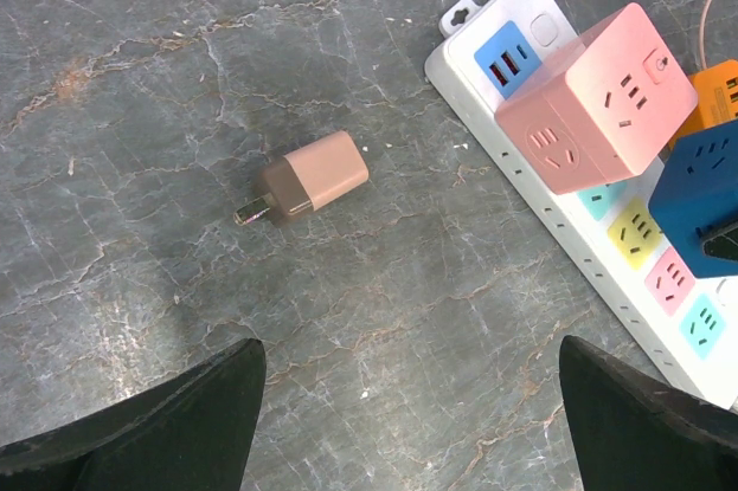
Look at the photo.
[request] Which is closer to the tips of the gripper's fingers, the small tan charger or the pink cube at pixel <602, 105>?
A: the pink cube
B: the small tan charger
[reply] B
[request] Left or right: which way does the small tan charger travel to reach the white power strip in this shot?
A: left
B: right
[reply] B
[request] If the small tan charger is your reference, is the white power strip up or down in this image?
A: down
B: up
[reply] A
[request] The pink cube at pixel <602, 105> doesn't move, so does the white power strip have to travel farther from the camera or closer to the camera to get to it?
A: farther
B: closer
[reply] B
